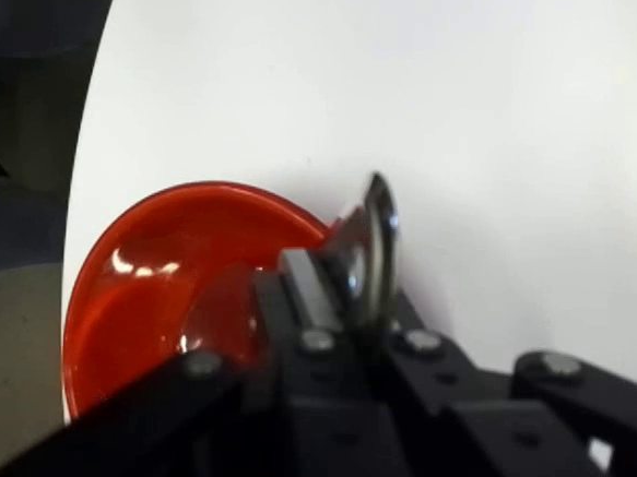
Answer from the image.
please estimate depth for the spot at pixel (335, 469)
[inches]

3.7 inches

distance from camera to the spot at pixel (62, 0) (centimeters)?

95.0 centimeters

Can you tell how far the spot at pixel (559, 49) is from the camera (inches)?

12.4 inches

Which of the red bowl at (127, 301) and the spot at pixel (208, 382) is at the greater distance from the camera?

The red bowl at (127, 301)

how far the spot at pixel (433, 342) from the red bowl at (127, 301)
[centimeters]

25.1 centimeters

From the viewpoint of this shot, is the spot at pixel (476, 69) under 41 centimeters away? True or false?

True

